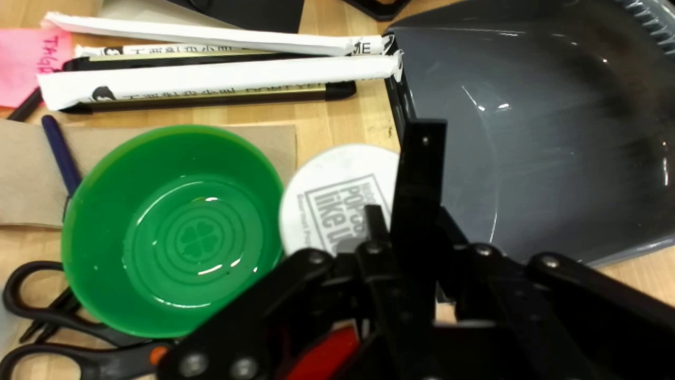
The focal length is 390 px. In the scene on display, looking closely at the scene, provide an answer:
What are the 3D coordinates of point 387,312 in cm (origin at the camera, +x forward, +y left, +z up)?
(8.9, -1.1, -2.8)

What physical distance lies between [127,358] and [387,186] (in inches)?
7.05

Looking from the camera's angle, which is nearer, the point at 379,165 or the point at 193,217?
the point at 379,165

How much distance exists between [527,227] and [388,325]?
0.224 metres

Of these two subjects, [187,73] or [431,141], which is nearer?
[431,141]

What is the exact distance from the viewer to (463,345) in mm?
86

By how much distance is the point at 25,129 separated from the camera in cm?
27.9

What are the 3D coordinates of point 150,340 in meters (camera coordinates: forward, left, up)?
(0.230, 0.112, -0.089)

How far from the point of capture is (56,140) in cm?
27.5

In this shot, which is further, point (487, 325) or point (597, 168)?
point (597, 168)

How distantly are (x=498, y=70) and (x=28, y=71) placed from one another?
1.237 ft

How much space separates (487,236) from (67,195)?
29.1 cm

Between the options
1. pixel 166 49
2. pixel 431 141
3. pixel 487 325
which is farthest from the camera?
pixel 166 49

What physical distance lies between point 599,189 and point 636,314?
230 millimetres

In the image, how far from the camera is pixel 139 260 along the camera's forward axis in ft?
0.802

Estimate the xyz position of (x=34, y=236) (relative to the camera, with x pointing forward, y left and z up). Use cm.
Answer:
(26.0, 20.4, -3.1)

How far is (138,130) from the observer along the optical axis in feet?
0.951

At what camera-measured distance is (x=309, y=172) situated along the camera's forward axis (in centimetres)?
19.0

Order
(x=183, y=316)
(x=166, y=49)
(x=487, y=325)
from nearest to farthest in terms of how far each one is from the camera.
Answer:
(x=487, y=325)
(x=183, y=316)
(x=166, y=49)

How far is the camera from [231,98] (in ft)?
0.968

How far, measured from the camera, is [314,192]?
0.187m

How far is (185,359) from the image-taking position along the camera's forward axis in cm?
8.0

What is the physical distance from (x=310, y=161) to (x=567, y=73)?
26.2 centimetres
